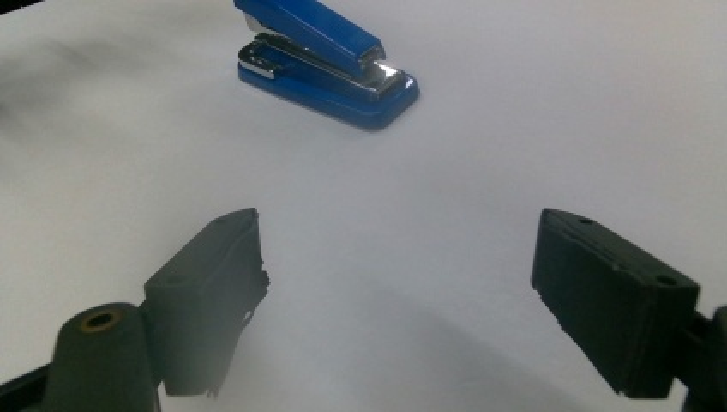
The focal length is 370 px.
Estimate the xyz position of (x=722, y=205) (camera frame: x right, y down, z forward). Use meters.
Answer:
(0.157, 0.000, 0.161)

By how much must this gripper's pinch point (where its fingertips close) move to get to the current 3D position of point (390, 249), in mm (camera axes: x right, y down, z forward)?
(3, 13, 54)

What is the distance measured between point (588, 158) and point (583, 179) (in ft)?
0.05

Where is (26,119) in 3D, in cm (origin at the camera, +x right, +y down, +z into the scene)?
(-24.8, -6.4, 27.3)

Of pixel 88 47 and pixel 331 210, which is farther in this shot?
pixel 88 47

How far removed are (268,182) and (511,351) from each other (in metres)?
0.14

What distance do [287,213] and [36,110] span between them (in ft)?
0.79

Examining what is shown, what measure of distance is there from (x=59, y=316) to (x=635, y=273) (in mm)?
210

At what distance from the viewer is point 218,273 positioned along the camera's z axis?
0.07 meters

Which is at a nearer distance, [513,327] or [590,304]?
[590,304]

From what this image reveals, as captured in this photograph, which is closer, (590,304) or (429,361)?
(590,304)

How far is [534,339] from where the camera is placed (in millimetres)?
135

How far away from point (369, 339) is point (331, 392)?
0.02 m

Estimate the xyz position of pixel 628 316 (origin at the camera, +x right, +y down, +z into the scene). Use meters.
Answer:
(0.048, 0.020, 0.066)

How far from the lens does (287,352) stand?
0.466 ft

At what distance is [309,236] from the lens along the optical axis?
0.18m

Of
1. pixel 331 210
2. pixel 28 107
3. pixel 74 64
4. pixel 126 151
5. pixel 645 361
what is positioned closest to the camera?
pixel 645 361

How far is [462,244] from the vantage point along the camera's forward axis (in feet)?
0.54

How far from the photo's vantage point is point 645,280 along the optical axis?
0.210 feet

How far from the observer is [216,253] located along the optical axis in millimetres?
76

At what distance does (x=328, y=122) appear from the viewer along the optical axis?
0.752 ft

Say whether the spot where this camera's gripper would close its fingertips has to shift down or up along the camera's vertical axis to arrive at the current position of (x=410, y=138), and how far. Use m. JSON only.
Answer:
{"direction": "up", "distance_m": 0.045}

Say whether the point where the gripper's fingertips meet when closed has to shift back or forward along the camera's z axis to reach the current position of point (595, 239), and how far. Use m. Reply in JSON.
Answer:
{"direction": "back", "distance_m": 0.035}

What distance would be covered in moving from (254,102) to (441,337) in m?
0.20

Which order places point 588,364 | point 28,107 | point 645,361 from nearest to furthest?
point 645,361 → point 588,364 → point 28,107

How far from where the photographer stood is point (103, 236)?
0.19 m

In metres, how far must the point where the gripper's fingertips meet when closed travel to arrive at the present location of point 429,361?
0.06
